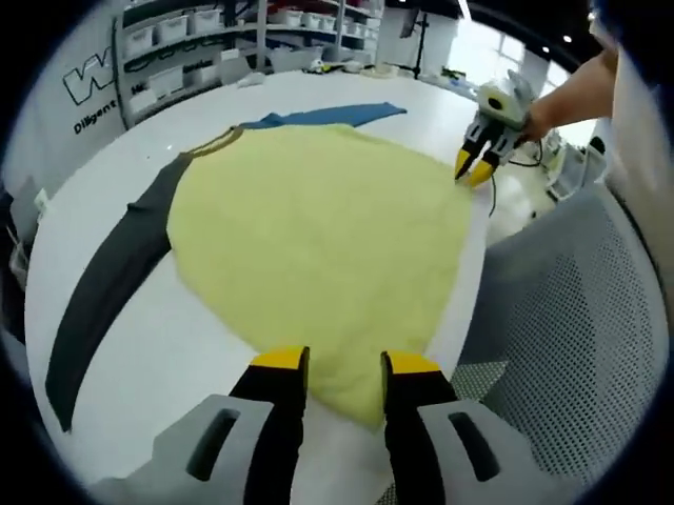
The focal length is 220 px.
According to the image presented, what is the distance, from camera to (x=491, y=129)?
255mm

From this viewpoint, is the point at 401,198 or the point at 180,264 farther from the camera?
the point at 401,198

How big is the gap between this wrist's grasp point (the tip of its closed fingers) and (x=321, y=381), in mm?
39

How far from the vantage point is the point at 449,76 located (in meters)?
2.463

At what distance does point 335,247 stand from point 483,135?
29.7cm

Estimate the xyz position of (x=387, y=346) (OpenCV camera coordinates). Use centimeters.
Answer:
(3.3, 7.0, 15.1)

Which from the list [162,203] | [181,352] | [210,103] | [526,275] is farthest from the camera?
[210,103]

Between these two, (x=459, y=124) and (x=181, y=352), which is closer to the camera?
(x=181, y=352)

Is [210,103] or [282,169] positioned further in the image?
[210,103]

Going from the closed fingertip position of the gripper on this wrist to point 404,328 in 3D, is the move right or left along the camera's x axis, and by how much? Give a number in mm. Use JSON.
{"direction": "right", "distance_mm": 52}

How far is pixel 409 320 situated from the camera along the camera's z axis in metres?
0.166

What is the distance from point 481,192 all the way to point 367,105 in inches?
16.17

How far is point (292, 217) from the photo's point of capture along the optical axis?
22.3 cm

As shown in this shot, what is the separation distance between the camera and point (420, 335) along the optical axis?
158 millimetres

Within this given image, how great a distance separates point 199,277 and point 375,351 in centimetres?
16.0

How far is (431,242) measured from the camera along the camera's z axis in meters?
0.219

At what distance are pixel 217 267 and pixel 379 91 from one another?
0.888 meters

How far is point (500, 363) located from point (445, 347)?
49 millimetres

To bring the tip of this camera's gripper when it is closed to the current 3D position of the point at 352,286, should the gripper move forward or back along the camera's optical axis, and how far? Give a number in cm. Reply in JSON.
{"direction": "forward", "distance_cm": 5.6}

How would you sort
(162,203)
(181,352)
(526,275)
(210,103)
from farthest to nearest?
1. (210,103)
2. (162,203)
3. (526,275)
4. (181,352)

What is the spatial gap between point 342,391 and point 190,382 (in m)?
0.113

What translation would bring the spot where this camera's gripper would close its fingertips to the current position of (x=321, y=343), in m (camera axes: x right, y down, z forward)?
(-0.011, 0.015, 0.025)

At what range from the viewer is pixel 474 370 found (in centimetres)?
13.6

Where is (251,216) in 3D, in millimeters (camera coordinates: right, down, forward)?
(-94, -37, 219)

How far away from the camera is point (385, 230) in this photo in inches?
8.75

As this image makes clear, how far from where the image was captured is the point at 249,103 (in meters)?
0.505

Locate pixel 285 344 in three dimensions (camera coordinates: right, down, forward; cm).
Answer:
(-3.9, 6.6, 14.6)
